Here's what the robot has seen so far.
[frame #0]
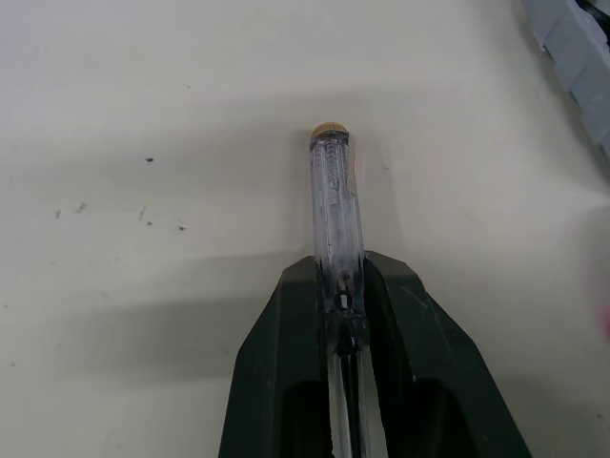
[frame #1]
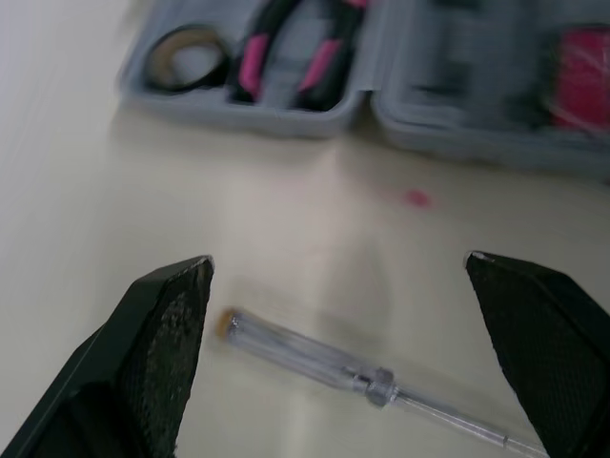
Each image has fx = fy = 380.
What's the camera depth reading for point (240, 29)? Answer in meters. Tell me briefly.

0.184 m.

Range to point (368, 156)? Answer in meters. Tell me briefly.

Its depth is about 0.155 m.

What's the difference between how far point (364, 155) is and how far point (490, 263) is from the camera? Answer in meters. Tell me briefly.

About 0.066 m.

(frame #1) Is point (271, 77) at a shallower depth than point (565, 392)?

no

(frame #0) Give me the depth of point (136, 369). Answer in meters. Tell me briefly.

Roughly 0.091 m from the viewpoint.

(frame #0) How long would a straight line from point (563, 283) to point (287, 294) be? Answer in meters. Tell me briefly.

It comes to 0.077 m.

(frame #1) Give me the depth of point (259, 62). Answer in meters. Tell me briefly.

That's 0.168 m.

